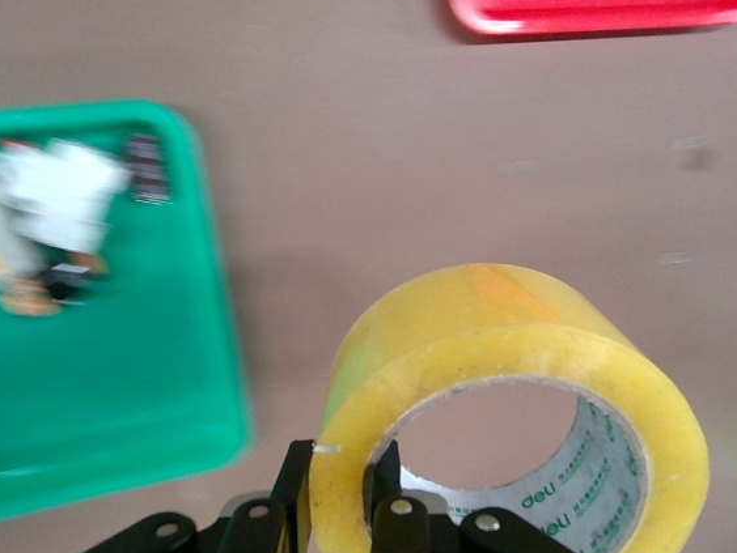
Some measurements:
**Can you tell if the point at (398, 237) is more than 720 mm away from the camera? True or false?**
false

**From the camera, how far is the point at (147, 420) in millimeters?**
about 479 mm

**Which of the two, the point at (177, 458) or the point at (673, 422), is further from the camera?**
the point at (177, 458)

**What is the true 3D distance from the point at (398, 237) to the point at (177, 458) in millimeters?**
about 296 mm

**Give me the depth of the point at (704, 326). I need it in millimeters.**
about 622 mm

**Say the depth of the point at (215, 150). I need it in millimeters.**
about 428 mm

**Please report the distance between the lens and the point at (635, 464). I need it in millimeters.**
about 145 mm

